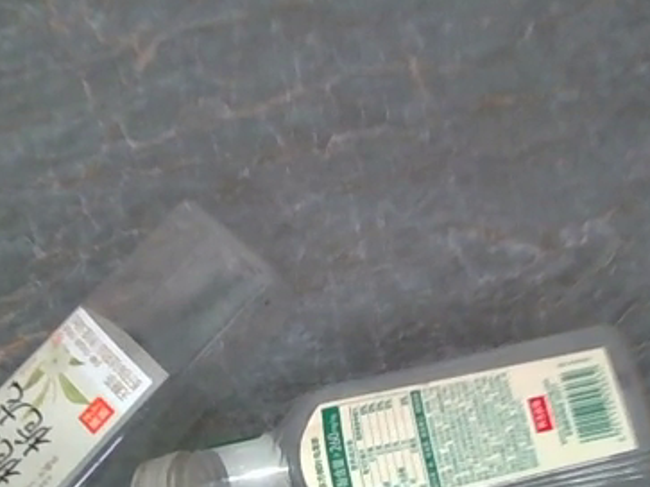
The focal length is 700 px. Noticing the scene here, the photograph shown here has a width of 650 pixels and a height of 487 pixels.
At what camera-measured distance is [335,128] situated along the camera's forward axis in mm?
388

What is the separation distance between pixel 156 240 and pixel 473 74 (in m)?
0.194

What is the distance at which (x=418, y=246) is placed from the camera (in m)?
0.352

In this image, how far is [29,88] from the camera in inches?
17.41

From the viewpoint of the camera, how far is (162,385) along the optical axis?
0.295 m

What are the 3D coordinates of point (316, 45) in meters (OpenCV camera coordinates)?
(-0.005, -0.116, 0.414)

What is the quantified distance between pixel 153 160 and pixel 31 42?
13.5 centimetres

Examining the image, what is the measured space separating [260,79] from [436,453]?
248 millimetres

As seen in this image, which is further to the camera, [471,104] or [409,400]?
[471,104]

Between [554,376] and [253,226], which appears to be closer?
[554,376]

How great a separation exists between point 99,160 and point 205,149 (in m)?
0.064

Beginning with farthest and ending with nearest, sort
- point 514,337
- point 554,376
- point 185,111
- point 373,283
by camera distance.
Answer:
point 185,111, point 373,283, point 514,337, point 554,376

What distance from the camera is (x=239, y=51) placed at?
422 mm

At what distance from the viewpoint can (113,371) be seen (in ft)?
0.984

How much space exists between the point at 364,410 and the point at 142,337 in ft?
0.347

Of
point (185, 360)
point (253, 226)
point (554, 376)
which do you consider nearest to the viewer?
point (554, 376)

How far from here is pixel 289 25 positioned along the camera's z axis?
0.423m

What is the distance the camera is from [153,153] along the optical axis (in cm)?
40.5

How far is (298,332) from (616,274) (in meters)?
0.155

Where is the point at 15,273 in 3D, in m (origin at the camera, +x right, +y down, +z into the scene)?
(-0.171, 0.016, 0.390)

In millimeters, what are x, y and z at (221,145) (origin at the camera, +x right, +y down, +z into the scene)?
(-58, -55, 398)

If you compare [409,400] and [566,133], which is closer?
[409,400]

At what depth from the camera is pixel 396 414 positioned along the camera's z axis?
0.257 m
